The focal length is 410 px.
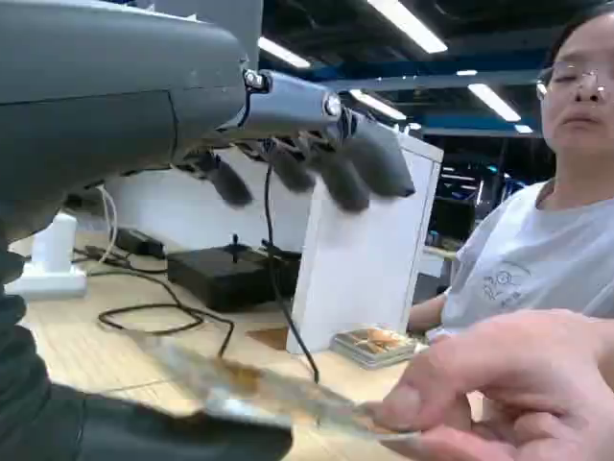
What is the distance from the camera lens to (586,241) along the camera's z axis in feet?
1.588

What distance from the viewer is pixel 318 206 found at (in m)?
0.379

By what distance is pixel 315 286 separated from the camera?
39.4 centimetres

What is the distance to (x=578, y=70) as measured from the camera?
0.456 metres

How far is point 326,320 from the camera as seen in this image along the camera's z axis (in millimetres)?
411

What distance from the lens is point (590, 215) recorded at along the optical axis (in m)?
0.493

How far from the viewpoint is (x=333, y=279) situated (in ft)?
1.333

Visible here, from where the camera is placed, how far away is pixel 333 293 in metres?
0.410
